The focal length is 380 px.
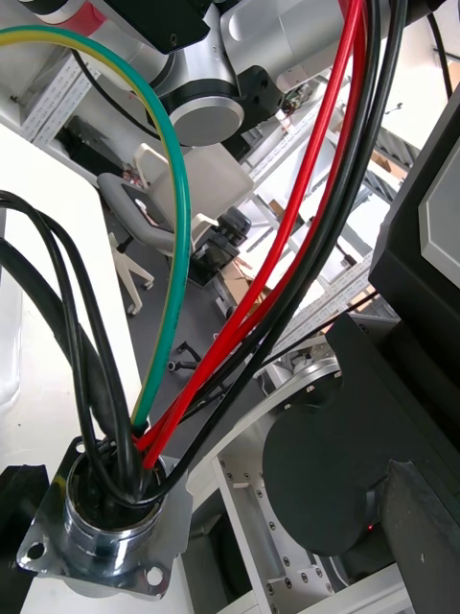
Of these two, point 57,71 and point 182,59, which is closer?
point 182,59

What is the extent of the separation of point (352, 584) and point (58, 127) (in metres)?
2.50

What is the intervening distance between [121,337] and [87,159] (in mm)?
2195

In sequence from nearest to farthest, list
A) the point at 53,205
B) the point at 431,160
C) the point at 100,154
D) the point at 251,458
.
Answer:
the point at 431,160 < the point at 251,458 < the point at 53,205 < the point at 100,154

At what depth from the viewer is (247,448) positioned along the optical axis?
1.257 ft

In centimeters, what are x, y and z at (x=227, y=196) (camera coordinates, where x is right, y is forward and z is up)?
(0.4, 196.9, 57.3)

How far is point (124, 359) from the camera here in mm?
549

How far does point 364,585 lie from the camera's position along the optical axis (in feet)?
0.81

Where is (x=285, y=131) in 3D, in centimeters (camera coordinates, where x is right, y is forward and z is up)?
(45.5, 292.5, 135.9)

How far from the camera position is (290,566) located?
34.5 centimetres

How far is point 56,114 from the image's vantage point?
2.11 meters

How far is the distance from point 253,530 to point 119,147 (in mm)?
2853

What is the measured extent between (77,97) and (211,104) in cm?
217.0

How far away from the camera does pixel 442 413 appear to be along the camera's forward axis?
21.7 centimetres

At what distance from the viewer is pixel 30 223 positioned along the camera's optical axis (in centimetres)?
59.5

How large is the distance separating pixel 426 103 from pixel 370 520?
11.295ft

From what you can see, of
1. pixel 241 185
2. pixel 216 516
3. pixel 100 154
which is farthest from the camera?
pixel 100 154

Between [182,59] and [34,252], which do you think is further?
[34,252]

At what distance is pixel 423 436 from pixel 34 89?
2754mm

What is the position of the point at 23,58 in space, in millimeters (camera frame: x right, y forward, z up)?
(-1178, 2153, 1436)

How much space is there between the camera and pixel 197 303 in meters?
2.83

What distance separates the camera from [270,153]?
298.7cm

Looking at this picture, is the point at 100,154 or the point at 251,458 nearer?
the point at 251,458
